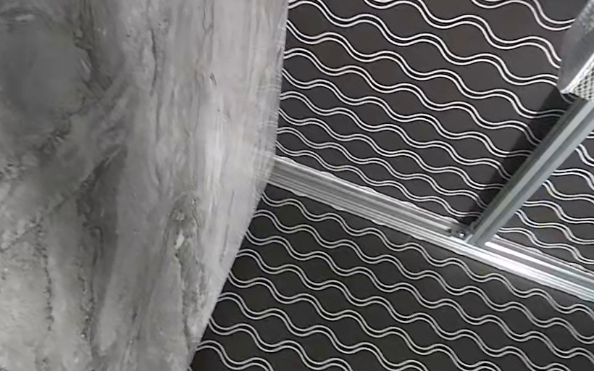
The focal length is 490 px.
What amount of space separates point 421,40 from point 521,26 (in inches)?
4.68

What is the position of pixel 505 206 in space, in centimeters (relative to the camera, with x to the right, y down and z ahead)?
(33.1, 3.2, 76.5)

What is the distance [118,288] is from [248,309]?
45.5 centimetres

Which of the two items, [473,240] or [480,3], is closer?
[480,3]

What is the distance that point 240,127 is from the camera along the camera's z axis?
22.37 inches

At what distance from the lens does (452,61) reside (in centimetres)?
65.0

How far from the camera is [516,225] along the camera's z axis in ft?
2.72

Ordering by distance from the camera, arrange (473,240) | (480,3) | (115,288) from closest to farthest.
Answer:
(115,288), (480,3), (473,240)

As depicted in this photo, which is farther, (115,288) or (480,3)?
(480,3)

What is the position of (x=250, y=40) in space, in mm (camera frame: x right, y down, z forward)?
(-46, -133, 500)

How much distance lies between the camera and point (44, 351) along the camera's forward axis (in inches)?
10.89

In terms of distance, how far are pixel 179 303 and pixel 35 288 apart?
287 millimetres

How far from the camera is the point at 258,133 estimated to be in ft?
2.19

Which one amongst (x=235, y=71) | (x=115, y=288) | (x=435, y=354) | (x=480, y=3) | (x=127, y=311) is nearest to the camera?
(x=115, y=288)

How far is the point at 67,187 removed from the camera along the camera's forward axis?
0.828 ft

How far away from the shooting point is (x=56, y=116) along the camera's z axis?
22.8 cm

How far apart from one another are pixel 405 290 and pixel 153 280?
0.53 meters

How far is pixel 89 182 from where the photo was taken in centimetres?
27.3

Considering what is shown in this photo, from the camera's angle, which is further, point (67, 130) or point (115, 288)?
point (115, 288)

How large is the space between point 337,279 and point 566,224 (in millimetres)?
389

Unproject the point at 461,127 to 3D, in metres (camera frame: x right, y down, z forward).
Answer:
(0.244, -0.078, 0.727)

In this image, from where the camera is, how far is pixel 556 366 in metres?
0.79

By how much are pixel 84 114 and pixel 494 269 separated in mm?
807
